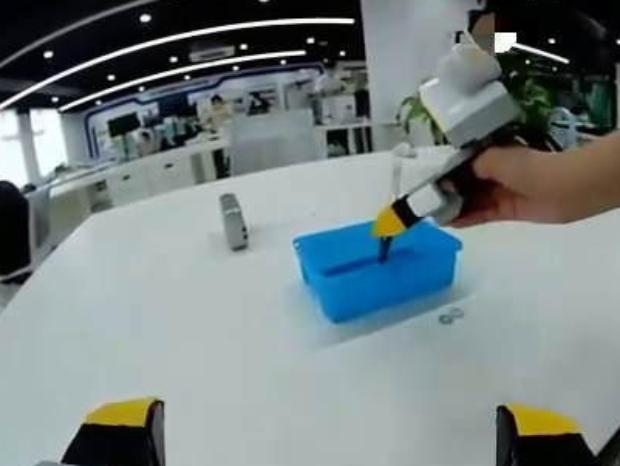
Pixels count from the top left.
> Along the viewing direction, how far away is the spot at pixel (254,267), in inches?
about 18.5 in
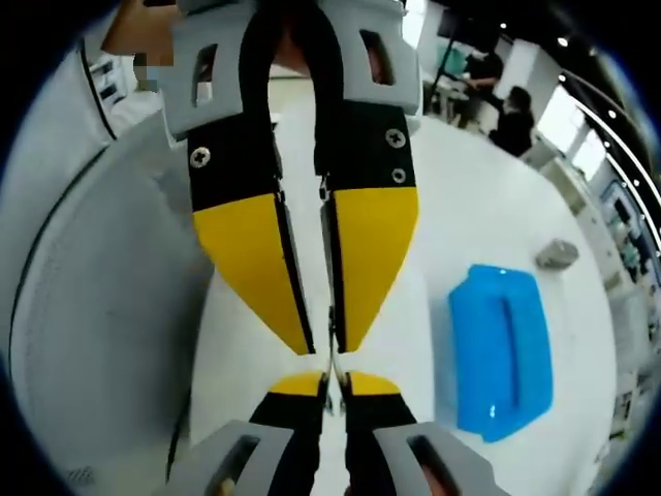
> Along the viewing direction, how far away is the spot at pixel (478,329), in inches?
about 6.7 in
